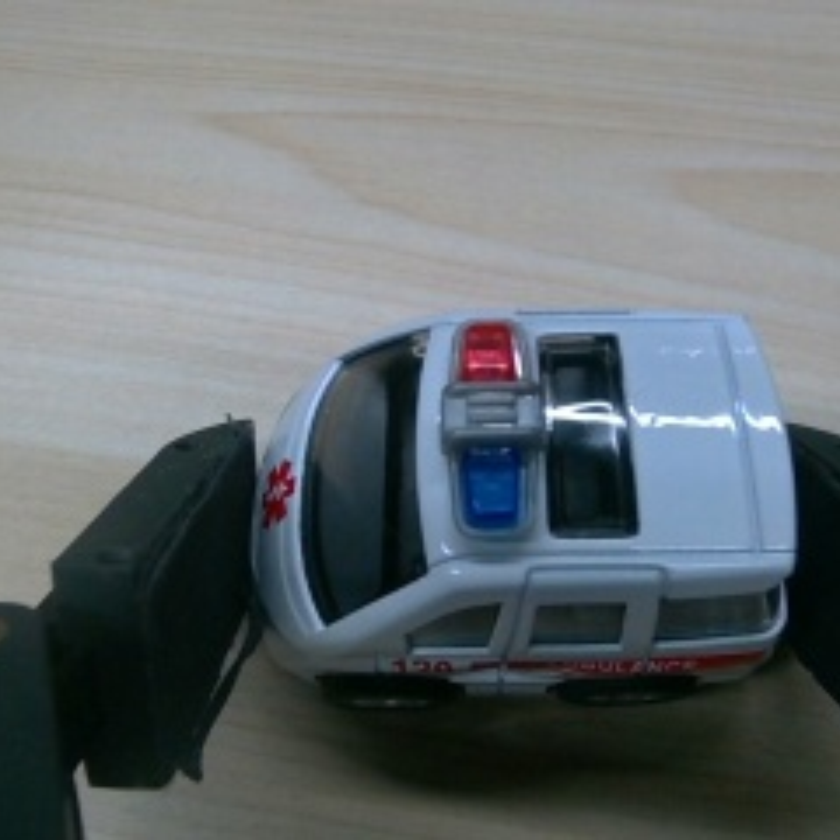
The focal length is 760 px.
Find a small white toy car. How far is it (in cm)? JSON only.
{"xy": [526, 505], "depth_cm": 6.9}
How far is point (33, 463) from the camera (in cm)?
11.5
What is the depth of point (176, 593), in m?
0.067
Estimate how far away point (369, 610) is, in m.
0.073
